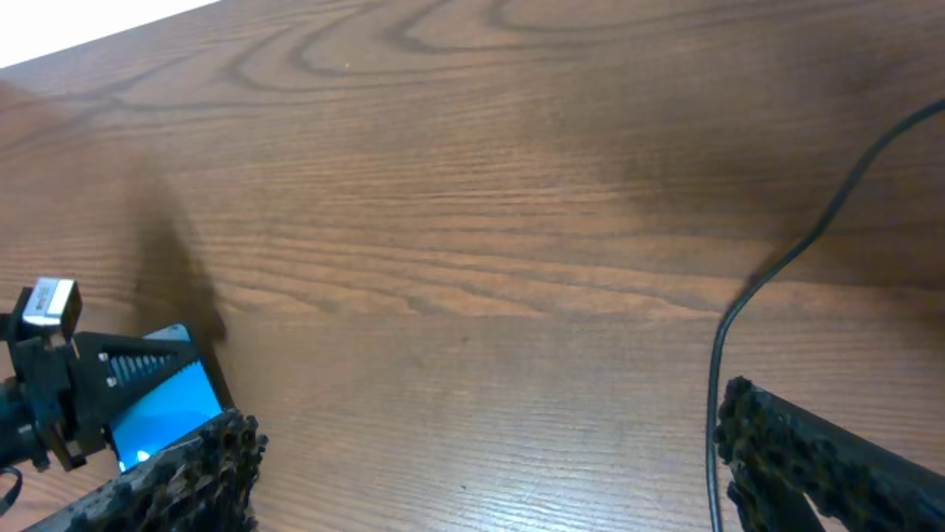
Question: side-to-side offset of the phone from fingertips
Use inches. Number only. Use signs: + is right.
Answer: -9.0

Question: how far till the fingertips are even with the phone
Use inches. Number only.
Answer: 8.6

